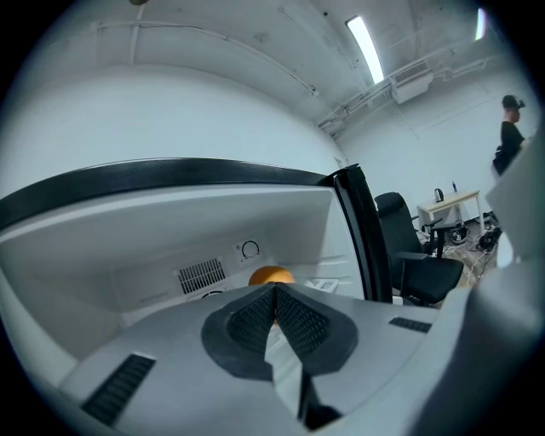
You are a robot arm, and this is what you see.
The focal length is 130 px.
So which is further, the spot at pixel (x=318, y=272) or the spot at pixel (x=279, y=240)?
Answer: the spot at pixel (x=279, y=240)
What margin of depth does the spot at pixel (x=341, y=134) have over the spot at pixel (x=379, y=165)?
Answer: 0.396 metres
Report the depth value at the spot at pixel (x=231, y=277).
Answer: 0.262 metres
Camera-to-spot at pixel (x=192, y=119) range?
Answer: 0.741 metres
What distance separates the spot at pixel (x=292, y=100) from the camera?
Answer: 1.640 metres
